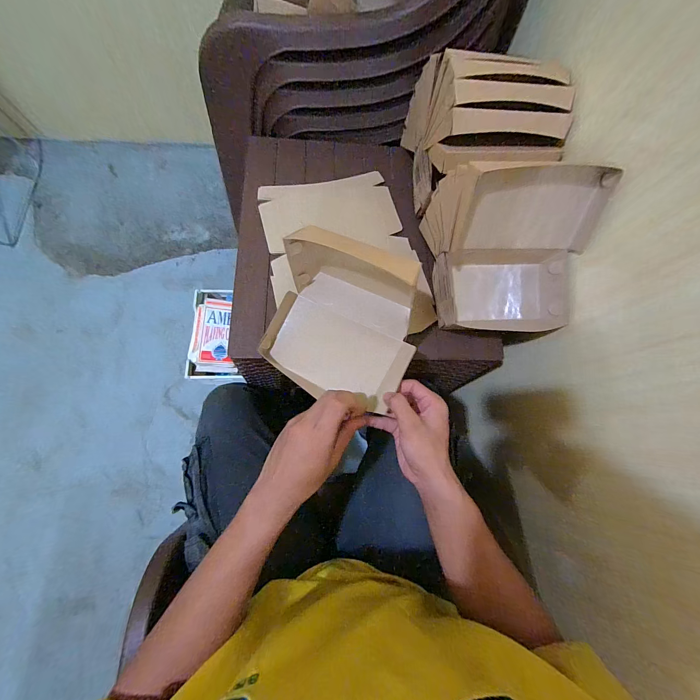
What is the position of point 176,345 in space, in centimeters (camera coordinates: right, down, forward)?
(-60.2, -1.6, 104.6)

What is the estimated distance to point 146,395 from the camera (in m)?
1.003

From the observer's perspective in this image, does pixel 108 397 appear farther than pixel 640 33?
Yes

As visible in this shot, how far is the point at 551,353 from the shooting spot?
1.650ft

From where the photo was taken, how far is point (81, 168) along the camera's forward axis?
3.932ft

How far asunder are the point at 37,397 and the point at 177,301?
20.83 inches

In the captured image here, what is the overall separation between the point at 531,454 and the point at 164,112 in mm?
1712

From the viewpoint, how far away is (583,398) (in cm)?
44.5

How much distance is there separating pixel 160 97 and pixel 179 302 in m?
0.833

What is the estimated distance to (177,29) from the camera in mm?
1012

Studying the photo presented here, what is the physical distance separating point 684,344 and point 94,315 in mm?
1453

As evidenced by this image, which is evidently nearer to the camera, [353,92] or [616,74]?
[616,74]

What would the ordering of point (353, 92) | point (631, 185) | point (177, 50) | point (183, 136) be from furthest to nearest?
point (183, 136) > point (177, 50) > point (353, 92) > point (631, 185)

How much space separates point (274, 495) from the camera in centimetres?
32.1

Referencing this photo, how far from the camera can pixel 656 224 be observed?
0.339m

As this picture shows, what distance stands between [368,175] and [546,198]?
1.039 ft

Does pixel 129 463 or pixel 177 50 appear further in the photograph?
pixel 177 50

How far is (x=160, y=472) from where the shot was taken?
97.2 centimetres

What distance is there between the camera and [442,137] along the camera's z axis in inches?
17.62

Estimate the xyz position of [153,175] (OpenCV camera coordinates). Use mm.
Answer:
(-817, -723, 1245)

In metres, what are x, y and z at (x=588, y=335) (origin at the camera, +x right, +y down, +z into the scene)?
(0.330, -0.021, 0.428)

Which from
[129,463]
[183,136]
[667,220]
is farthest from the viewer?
[183,136]

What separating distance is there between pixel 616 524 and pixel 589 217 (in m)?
0.406
